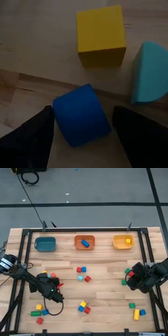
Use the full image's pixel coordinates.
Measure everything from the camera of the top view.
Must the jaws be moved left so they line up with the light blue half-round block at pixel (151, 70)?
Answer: no
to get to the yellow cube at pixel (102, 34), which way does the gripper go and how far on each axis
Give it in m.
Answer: right by 0.007 m; up by 0.054 m; back by 0.004 m
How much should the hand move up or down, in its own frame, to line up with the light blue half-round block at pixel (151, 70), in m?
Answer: up by 0.036 m
